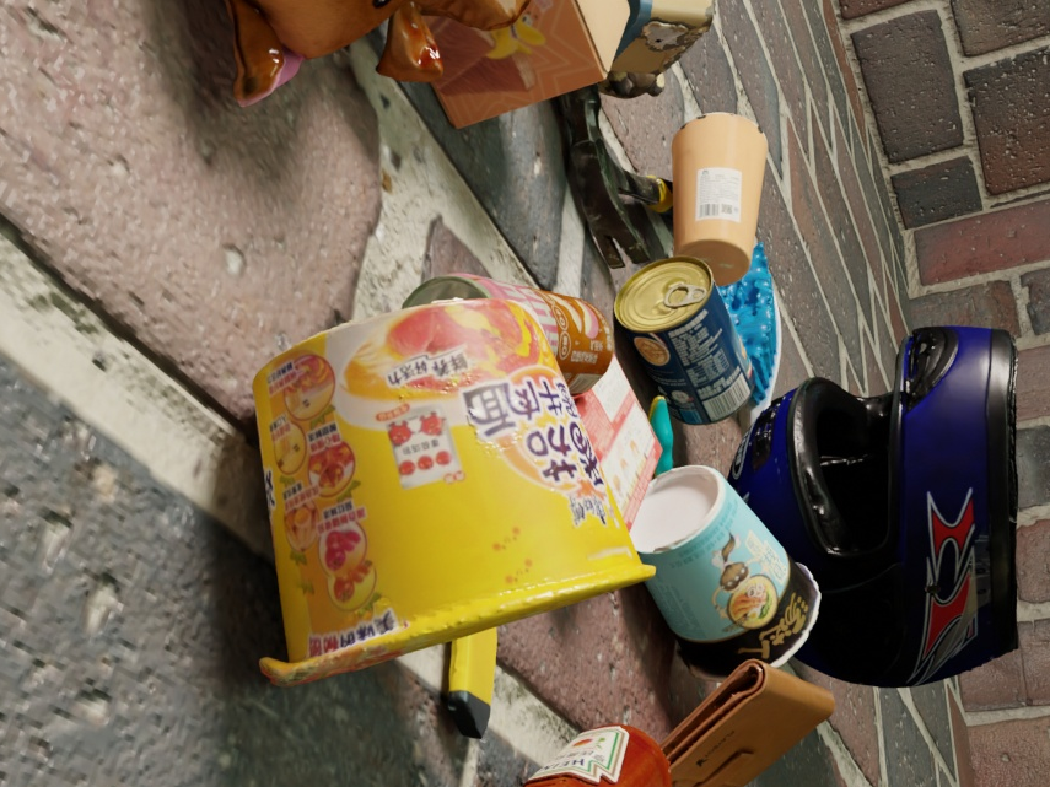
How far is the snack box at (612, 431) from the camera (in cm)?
67.2
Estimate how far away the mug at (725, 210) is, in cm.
88.6
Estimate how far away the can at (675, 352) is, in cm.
84.4
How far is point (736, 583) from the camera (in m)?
0.70
